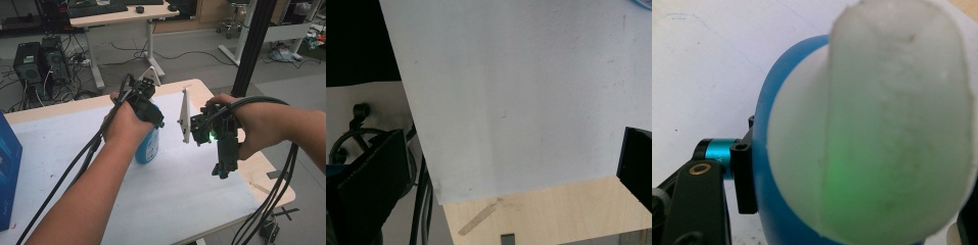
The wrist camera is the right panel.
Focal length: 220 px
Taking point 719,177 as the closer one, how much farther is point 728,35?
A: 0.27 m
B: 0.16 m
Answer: B
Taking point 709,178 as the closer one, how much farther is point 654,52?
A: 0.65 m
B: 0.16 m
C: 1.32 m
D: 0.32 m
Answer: B
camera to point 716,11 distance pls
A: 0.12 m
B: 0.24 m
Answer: B
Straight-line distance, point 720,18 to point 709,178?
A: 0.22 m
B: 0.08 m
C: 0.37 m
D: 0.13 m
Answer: A
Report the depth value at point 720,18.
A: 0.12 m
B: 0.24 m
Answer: B
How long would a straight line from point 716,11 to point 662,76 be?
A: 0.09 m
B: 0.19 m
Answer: A
